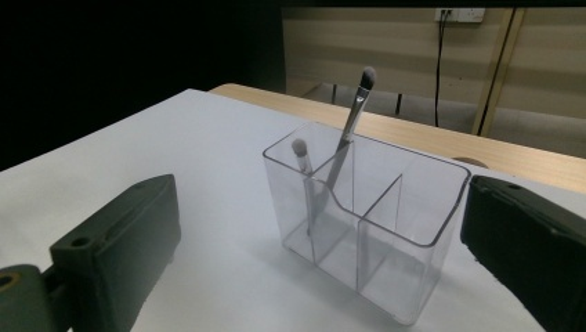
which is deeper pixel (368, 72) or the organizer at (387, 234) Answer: I think pixel (368, 72).
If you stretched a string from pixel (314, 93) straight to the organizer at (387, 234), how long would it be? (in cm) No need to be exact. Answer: Estimated: 211 cm.
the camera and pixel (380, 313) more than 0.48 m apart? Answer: no
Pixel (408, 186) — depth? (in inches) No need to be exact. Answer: Close to 9 in.
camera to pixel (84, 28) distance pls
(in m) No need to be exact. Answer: Depth: 0.75 m.
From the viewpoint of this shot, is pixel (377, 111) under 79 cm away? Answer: no
